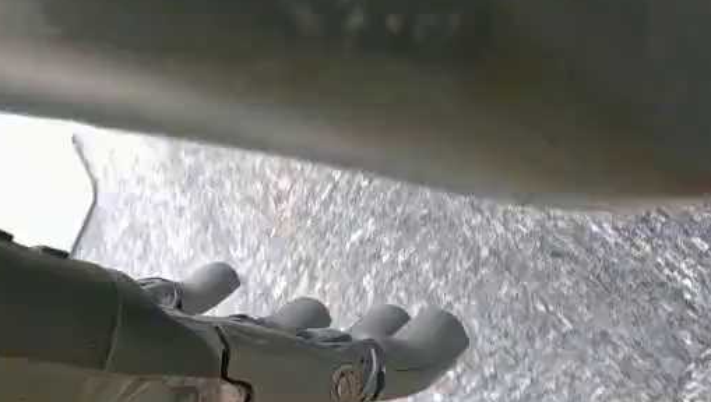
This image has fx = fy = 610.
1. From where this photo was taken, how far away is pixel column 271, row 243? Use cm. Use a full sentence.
The camera is separated from pixel column 271, row 243 by 89.4 cm.
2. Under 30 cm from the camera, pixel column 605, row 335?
no
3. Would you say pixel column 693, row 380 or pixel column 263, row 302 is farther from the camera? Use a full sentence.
Seen from the camera, of pixel column 693, row 380 and pixel column 263, row 302 the further one is pixel column 263, row 302.
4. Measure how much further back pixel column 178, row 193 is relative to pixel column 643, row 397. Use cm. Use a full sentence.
Seen from the camera, pixel column 178, row 193 lies further off than pixel column 643, row 397 by about 49.5 cm.
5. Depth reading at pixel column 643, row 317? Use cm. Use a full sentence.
The z-distance from the camera to pixel column 643, row 317 is 56.4 cm.
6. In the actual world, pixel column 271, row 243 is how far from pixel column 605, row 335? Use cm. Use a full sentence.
Measured point to point, pixel column 271, row 243 and pixel column 605, row 335 are 47.4 cm apart.
